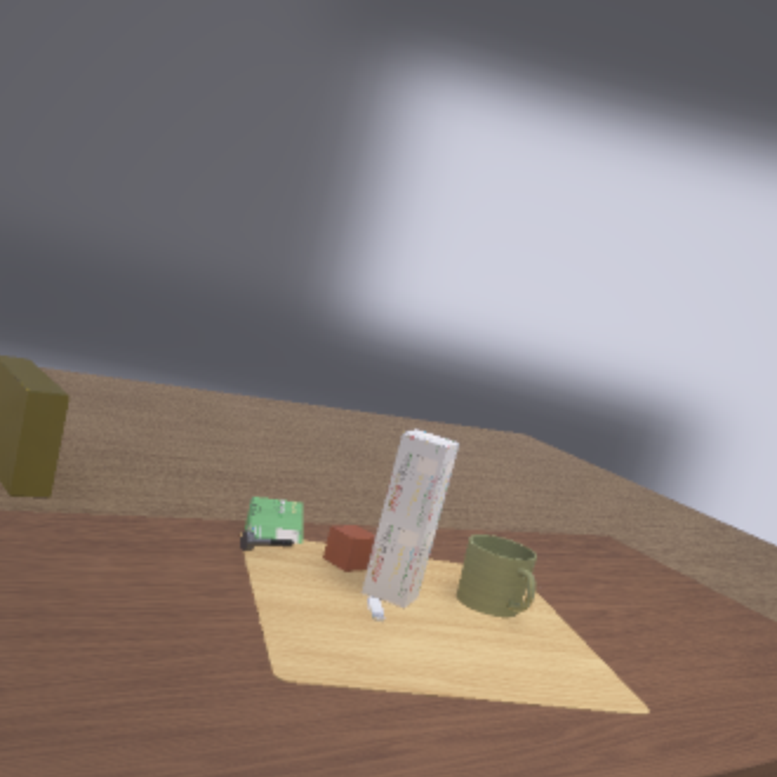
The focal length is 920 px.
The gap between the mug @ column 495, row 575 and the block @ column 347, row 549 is 11 cm.
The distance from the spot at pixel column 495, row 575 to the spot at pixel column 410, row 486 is 16 cm.
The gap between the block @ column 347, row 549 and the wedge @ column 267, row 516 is 5 cm.
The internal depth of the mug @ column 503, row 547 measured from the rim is 7 cm.
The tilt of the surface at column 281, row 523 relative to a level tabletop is 52 degrees.
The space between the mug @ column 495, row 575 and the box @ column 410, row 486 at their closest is 6 cm.
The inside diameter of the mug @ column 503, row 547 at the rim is 8 cm.
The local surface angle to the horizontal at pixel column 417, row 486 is 90 degrees.
